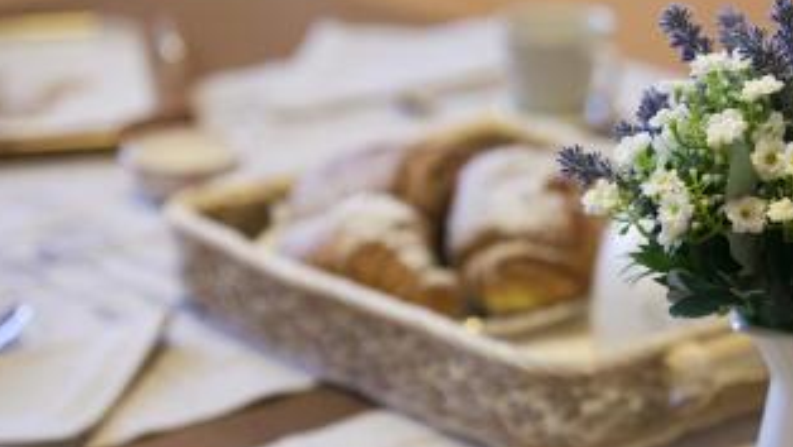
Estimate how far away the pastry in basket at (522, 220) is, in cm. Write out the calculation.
Opposite edges: (522, 144), (522, 313)
Physical size ≈ 8.1 cm
Apparent size = 313 - 144 = 169 px
Focal length ≈ 3000 px
Distance = focal length * physical size / apparent size = 3000 * 8.1 / 169 = 143.8 cm
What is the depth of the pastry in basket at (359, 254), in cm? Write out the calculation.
Opposite edges: (275, 230), (464, 302)
Physical size ≈ 9.4 cm
Apparent size = sqrt((464 - 275)^2 + (302 - 230)^2) = 202 px
Distance = focal length * physical size / apparent size = 3000 * 9.4 / 202 = 139.6 cm
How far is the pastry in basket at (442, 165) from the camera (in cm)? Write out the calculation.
Opposite edges: (392, 191), (542, 141)
Physical size ≈ 7.9 cm
Apparent size = sqrt((542 - 392)^2 + (191 - 141)^2) = 158 px
Distance = focal length * physical size / apparent size = 3000 * 7.9 / 158 = 150.0 cm
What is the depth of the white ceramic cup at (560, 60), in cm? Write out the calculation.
Opposite edges: (560, 3), (560, 117)
Physical size ≈ 6.6 cm
Apparent size = 117 - 3 = 114 px
Distance = focal length * physical size / apparent size = 3000 * 6.6 / 114 = 173.7 cm
